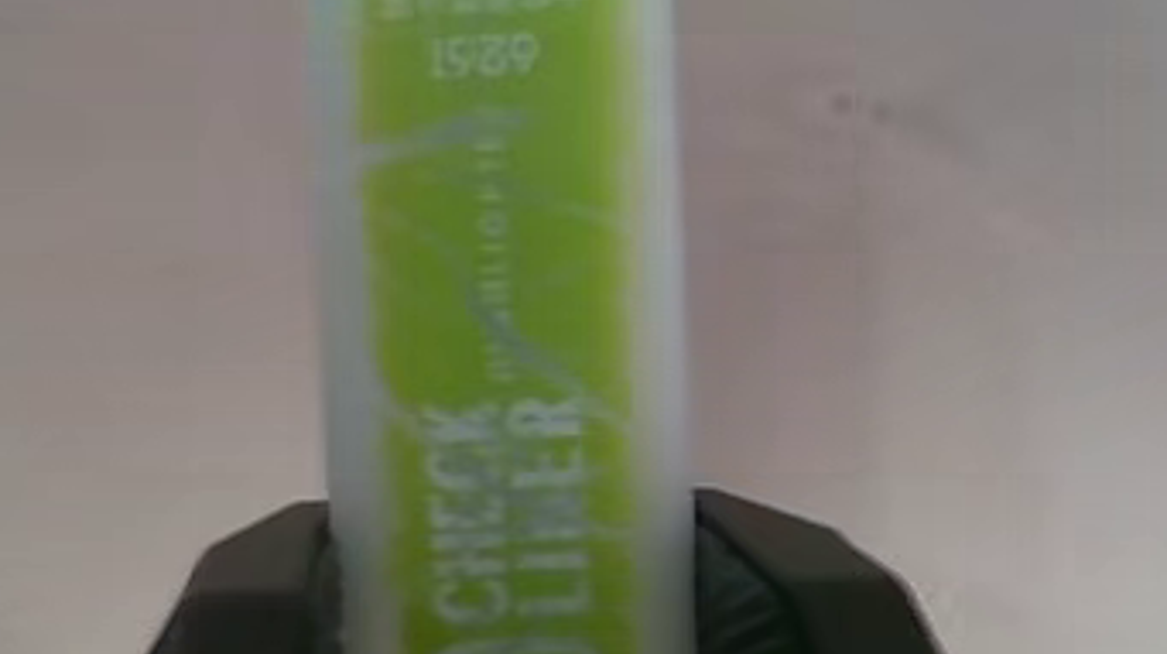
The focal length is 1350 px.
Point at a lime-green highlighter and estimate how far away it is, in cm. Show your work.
Position in the image: (494, 522)
Opposite edges: (333, 519), (685, 504)
Size in pixels = √((685 − 333)² + (519 − 504)²) = 352 px
Actual size ≈ 2.2 cm
Depth = focal length × actual size / size in pixels = 1350 × 2.2 / 352 = 8.4 cm
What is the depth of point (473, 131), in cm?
8.5
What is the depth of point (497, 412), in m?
0.084
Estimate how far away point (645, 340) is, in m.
0.086
